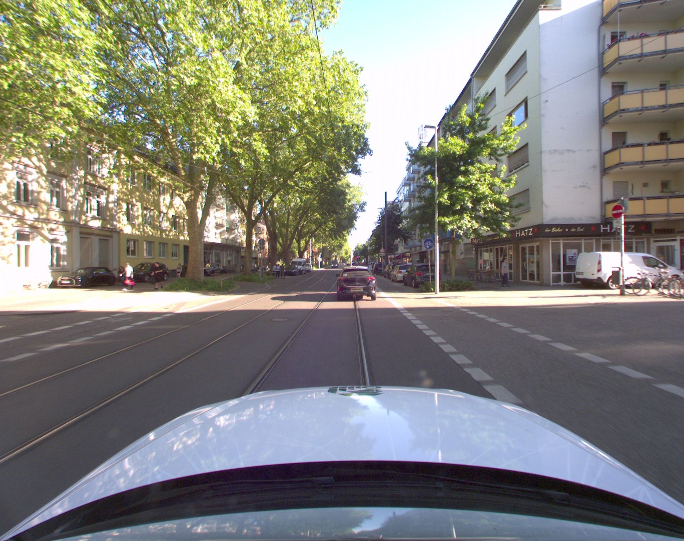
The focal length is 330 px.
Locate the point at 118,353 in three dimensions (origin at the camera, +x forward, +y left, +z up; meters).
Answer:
(6.14, 4.08, -1.49)

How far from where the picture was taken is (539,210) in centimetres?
1817

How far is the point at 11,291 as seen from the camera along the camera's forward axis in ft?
68.7

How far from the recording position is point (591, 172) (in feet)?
57.7

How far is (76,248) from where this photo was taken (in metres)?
25.6

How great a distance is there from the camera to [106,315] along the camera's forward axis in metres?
11.5

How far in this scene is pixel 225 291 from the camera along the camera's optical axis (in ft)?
69.8

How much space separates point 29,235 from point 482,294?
28572 mm

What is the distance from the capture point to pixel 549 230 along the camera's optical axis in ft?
56.7

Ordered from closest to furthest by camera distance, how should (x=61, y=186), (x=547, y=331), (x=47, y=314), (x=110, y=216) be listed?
(x=547, y=331) < (x=47, y=314) < (x=61, y=186) < (x=110, y=216)

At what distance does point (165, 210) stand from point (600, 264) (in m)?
40.1

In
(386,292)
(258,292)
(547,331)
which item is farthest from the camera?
(258,292)

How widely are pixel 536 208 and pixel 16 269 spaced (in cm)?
3224

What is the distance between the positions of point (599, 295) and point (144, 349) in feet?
51.2

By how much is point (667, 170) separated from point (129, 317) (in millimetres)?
26714

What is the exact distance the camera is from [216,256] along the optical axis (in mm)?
53758

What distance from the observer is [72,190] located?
25368 millimetres

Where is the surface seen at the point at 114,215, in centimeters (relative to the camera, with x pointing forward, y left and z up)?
(2975, 2030, 490)

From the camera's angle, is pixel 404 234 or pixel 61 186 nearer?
pixel 61 186

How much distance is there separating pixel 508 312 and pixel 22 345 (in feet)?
39.1

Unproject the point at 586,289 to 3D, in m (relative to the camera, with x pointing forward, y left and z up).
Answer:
(15.24, -11.65, -0.88)

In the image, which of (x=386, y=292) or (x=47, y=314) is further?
(x=386, y=292)

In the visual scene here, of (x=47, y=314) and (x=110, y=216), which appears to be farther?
(x=110, y=216)
